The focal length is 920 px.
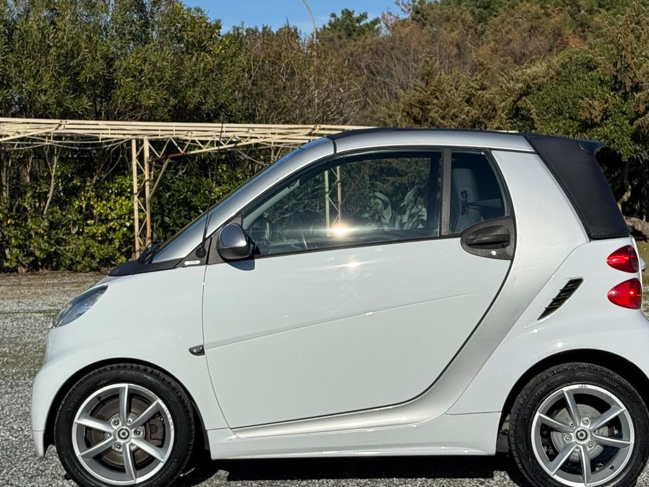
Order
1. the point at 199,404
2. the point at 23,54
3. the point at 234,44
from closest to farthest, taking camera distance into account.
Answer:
the point at 199,404
the point at 23,54
the point at 234,44

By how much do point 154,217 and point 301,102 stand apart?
8743 millimetres

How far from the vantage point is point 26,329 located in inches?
437

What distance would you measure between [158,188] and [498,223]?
1387 centimetres

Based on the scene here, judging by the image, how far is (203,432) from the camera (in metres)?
4.57

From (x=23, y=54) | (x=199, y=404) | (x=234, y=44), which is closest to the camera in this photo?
(x=199, y=404)

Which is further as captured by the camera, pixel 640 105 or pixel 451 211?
pixel 640 105

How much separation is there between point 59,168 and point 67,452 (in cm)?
1344

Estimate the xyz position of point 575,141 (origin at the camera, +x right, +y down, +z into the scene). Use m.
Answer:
(1.34, -0.55, 4.84)

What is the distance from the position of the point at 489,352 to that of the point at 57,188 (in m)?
14.4

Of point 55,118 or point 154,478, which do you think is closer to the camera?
point 154,478

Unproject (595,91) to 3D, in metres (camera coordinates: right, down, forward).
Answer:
(7.64, -4.29, 25.57)

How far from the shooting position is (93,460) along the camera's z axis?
4.63 meters

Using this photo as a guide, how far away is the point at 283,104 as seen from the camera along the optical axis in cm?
2410

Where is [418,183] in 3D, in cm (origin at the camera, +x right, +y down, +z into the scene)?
(48, -30, 464)

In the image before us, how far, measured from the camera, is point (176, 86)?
19.1 m

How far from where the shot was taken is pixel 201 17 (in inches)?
836

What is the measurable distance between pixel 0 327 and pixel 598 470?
8635mm

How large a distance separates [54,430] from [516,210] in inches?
99.8

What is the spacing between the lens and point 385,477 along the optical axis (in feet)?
16.5

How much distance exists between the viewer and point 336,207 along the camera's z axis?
4.57 meters

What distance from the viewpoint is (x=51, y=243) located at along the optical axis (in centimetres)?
1733

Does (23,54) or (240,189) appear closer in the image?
(240,189)
